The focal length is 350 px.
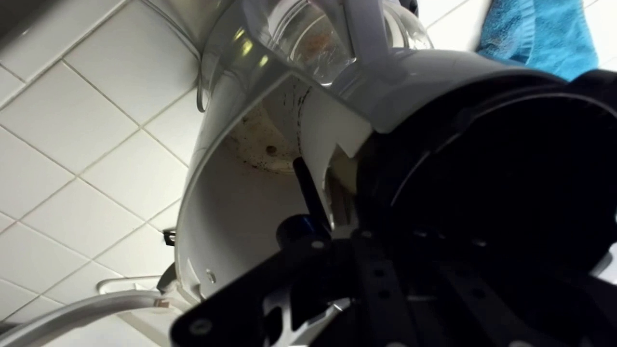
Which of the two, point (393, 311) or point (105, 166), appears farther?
point (105, 166)

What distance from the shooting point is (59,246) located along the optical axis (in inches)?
20.24

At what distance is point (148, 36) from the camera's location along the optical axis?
380 millimetres

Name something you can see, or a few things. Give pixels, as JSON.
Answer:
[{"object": "tank", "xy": [226, 212]}]

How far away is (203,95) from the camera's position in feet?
1.406

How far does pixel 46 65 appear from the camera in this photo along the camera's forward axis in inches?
14.76

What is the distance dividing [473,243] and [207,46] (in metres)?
0.360

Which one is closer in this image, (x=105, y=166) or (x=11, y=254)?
(x=105, y=166)

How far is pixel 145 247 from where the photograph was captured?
551mm

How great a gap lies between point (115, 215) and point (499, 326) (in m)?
0.535

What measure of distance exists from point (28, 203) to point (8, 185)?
3.2cm

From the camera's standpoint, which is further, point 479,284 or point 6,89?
point 6,89

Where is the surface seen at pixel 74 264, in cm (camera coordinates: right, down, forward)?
(-36.1, 13.5, 53.9)

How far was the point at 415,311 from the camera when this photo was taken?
9.1 cm

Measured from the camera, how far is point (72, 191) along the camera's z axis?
46.7cm

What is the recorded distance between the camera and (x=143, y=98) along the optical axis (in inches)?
16.41

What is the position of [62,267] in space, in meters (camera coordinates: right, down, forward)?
(-0.378, 0.139, 0.538)

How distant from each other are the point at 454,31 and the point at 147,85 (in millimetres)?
383
